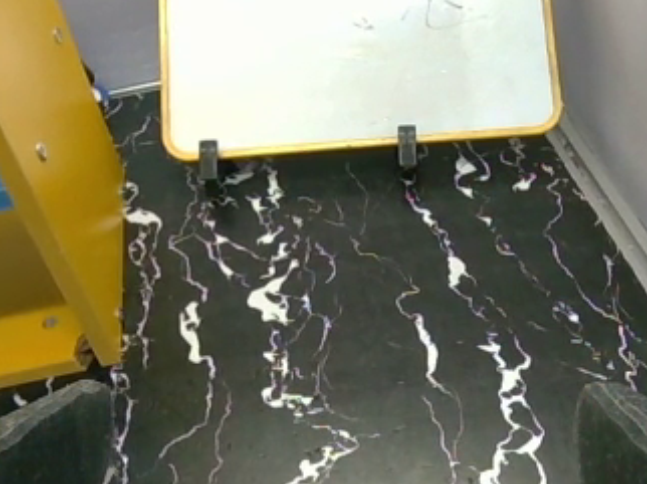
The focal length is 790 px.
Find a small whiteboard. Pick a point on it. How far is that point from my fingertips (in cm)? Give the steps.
Where the fingertips would meet: at (342, 395), depth ~ 14.9 cm
Small whiteboard: at (332, 19), depth ~ 60.1 cm
Forward = object depth - fingertip depth = 60.1 - 14.9 = 45.2 cm
Right of the fingertips ~ -3.2 cm
Down from the fingertips ~ -23.6 cm
Straight-line distance = sqrt(forward**2 + right**2 + down**2) = sqrt(45.2**2 + (-3.2)**2 + (-23.6)**2) = 51.1 cm
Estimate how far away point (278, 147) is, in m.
0.59
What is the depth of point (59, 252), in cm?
42.3
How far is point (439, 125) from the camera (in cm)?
58.7
